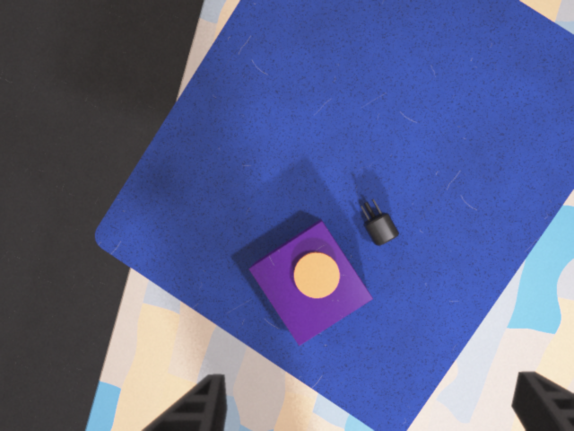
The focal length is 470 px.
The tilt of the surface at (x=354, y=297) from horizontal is 0 degrees.
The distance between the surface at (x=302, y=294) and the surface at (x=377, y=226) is 9.3 centimeters.
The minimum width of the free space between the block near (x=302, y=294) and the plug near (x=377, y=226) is 3.0 centimeters.
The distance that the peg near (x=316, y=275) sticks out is 1.0 centimeters.
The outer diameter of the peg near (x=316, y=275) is 4.0 centimeters.
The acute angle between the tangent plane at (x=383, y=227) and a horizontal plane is 1 degree.
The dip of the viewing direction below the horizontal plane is 86 degrees.
